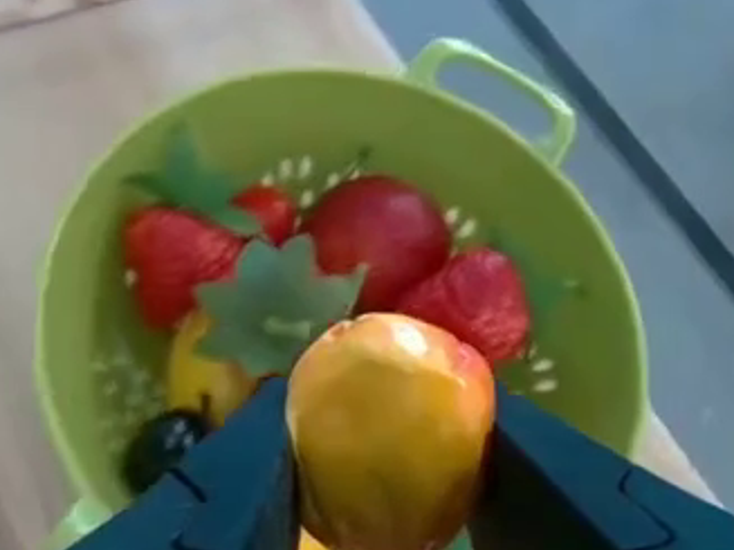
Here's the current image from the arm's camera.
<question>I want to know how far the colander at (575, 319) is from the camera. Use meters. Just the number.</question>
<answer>0.205</answer>
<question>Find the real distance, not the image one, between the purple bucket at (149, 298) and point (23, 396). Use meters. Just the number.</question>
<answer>No purple bucket in view.</answer>
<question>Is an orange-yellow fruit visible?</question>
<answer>Yes.</answer>
